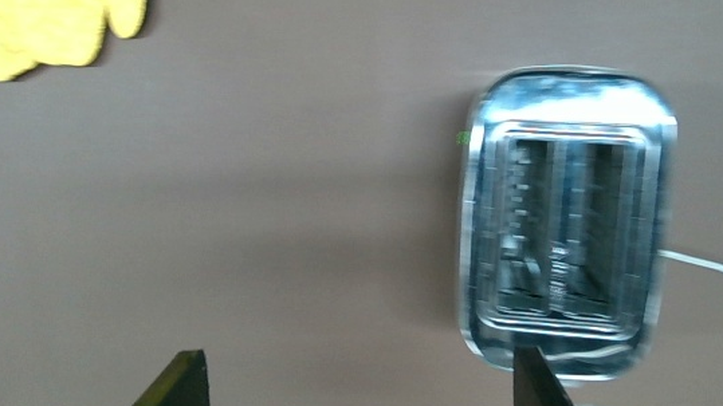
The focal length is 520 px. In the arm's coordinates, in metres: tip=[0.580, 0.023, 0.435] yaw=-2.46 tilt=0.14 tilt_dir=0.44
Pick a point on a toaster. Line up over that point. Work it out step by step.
Toaster: pixel (566, 215)
Going straight down, the gripper lands at: (432, 187)
Error right in the picture ≈ 0.117 m
Error up in the picture ≈ -0.002 m
Picture right, in the arm's axes = (cos(yaw), sin(yaw)) = (cos(-2.46), sin(-2.46)) = (-0.777, -0.630)
Picture up, in the arm's axes = (-sin(yaw), cos(yaw)) = (0.630, -0.777)
Move = error right · picture right + error up · picture up = 0.117 · (-0.777, -0.630) + (-0.002) · (0.630, -0.777) = (-0.092, -0.072) m
Target = tip + move = (0.580, 0.023) + (-0.092, -0.072) = (0.488, -0.049) m
Distance to move = √((-0.092)² + (-0.072)²) = 0.117 m
Lined up before the move (within 0.02 m)? 0.117 ≥ 0.02, so no
